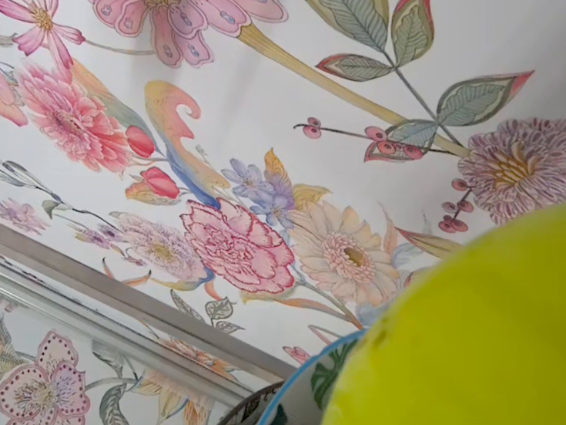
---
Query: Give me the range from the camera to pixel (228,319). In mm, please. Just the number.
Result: 699
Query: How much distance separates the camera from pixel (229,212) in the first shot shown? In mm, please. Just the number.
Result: 485
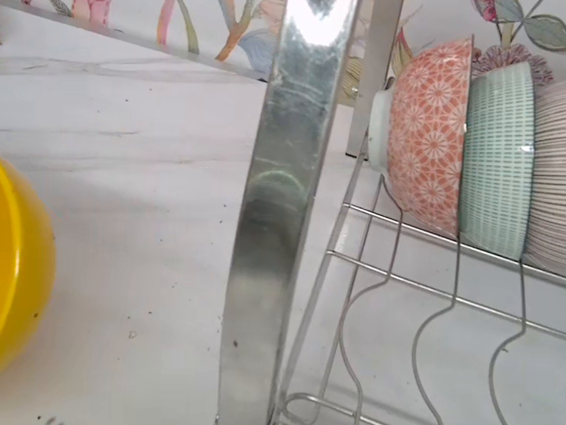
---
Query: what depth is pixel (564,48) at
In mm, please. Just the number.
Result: 448
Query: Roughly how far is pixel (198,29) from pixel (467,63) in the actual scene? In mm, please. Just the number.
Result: 362
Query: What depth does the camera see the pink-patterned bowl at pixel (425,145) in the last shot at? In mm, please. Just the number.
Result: 270
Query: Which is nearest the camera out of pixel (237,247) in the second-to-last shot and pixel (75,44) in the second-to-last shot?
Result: pixel (75,44) in the second-to-last shot
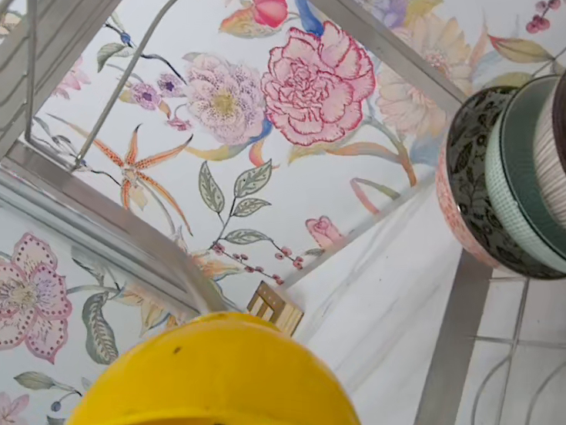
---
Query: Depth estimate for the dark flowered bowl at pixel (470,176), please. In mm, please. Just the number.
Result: 297
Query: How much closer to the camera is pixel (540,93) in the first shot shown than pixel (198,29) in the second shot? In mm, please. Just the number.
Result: 295
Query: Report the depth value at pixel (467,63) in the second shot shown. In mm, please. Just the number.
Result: 265
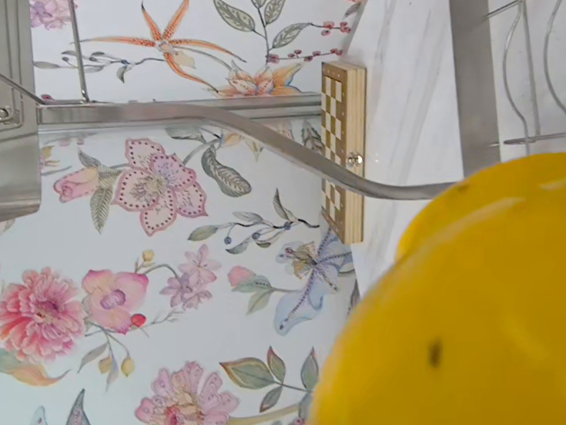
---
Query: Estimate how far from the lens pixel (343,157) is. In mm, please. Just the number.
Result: 734
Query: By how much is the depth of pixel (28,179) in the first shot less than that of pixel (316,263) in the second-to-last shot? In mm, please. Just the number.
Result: 197
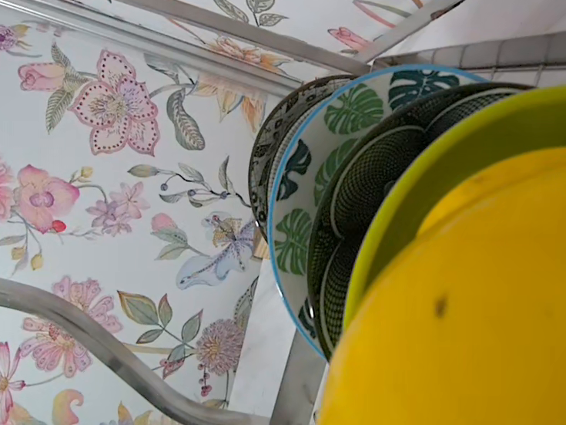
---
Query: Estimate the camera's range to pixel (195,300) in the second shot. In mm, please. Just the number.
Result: 318
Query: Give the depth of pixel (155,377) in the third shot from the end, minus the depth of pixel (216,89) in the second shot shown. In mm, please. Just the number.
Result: -326
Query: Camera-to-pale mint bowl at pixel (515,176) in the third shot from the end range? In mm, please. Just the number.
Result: 266
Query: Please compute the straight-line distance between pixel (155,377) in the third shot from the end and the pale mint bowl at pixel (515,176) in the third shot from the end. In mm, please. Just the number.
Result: 203
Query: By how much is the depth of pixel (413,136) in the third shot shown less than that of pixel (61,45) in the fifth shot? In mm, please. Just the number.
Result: 273
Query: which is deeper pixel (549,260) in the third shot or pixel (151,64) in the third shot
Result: pixel (151,64) in the third shot
